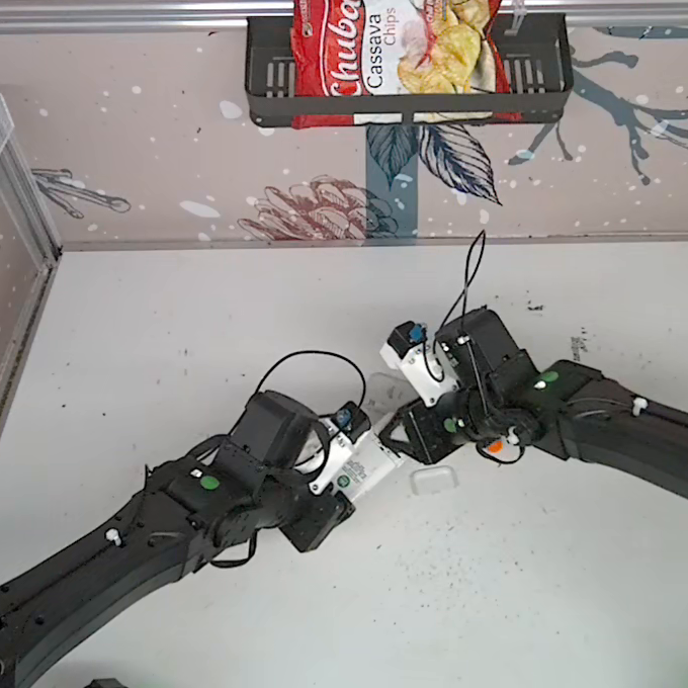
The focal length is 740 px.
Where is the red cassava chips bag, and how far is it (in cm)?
(355, 36), 88.5 cm
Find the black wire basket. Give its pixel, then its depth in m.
(540, 65), 0.960 m
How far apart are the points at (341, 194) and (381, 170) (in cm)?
8.0
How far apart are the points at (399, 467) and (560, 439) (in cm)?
26.0
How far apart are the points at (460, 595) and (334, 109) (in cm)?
60.3
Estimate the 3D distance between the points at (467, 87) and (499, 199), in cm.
37.0
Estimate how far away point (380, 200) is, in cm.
123.0
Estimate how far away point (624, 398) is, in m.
0.61
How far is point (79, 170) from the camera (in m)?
1.17
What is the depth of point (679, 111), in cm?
110.1
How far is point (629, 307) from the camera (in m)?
1.16
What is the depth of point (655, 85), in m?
1.07
